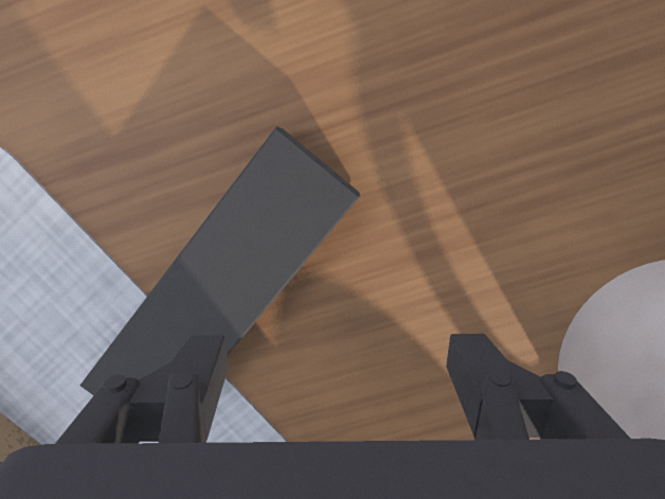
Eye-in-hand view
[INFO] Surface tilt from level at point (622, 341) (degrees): 88
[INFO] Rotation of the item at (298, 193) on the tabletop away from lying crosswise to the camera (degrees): 51
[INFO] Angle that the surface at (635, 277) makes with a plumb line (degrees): 3
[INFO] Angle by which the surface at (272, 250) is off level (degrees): 0
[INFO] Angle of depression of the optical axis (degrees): 77
